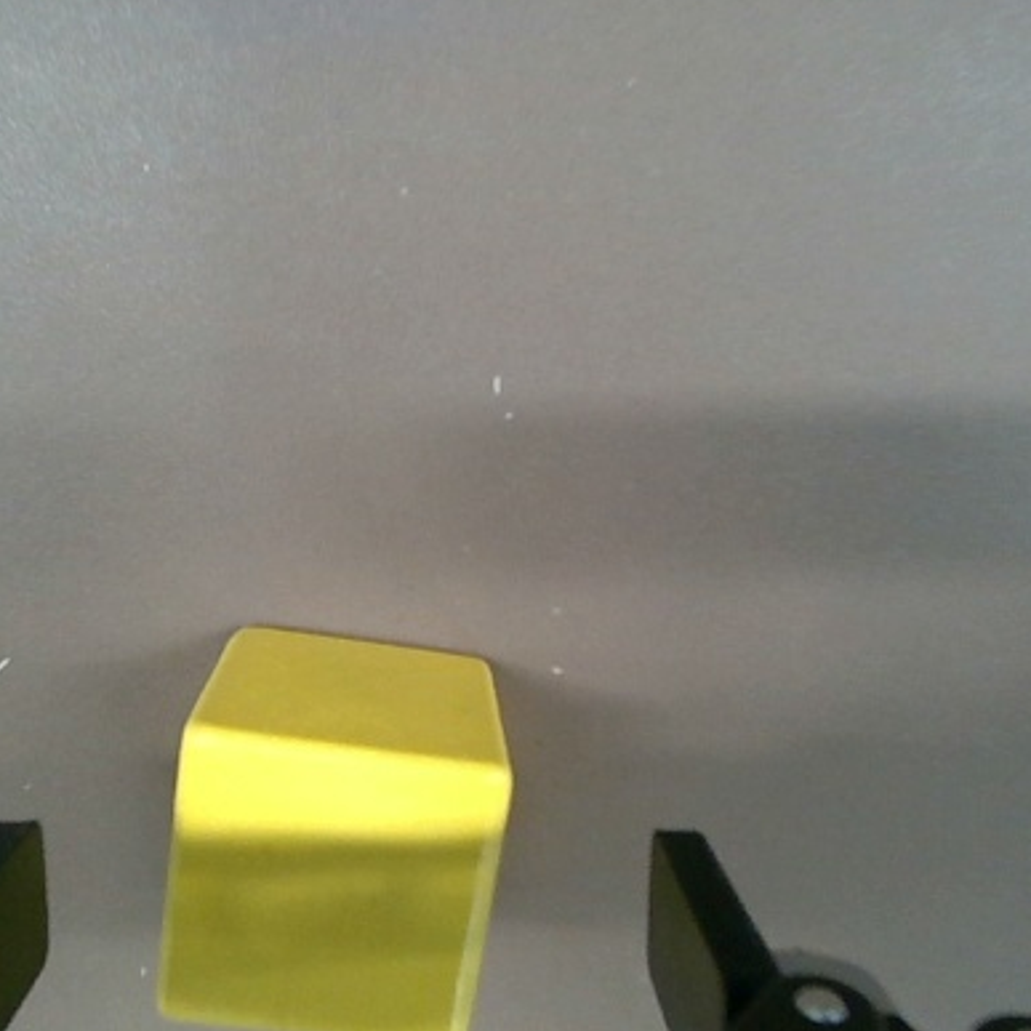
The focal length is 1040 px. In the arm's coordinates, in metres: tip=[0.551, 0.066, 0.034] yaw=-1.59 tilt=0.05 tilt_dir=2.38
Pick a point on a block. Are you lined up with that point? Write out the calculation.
Block: at (339, 840)
Spot straight below the gripper: (357, 856)
Offset right in the picture ≈ -0.002 m
Offset up in the picture ≈ 0.006 m
Picture right, in the arm's axes = (cos(yaw), sin(yaw)) = (cos(-1.59), sin(-1.59)) = (-0.019, -1.000)
Picture up, in the arm's axes = (-sin(yaw), cos(yaw)) = (1.000, -0.019)
Move = offset right × picture right + offset up × picture up = -0.002 × (-0.019, -1.000) + 0.006 × (1.000, -0.019) = (0.006, 0.002) m
Goal = tip + move = (0.551, 0.066) + (0.006, 0.002) = (0.557, 0.068) m
Length of the move = √(0.006² + 0.002²) = 0.006 m
Lined up (within 0.02 m)? 0.006 < 0.02, so yes
